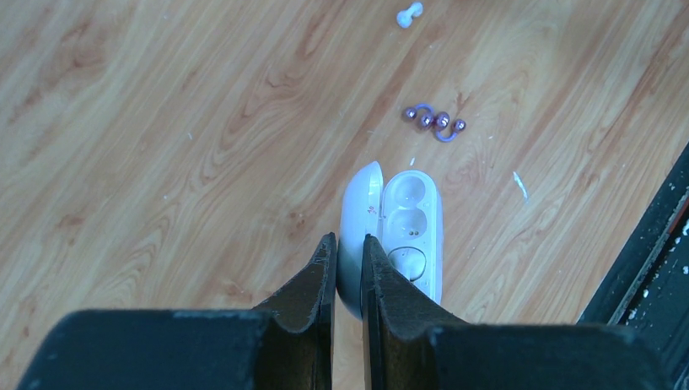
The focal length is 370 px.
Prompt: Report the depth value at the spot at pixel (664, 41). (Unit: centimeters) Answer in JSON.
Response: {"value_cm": 34.6}

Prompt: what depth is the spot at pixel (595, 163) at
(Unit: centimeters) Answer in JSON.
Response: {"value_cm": 34.1}

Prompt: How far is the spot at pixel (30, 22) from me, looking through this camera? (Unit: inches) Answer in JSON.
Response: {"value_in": 15.0}

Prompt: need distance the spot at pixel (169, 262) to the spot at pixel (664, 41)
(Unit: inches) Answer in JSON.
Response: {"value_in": 20.8}

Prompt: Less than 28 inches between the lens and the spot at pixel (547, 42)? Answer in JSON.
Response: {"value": true}

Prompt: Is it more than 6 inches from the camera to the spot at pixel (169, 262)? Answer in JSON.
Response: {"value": true}

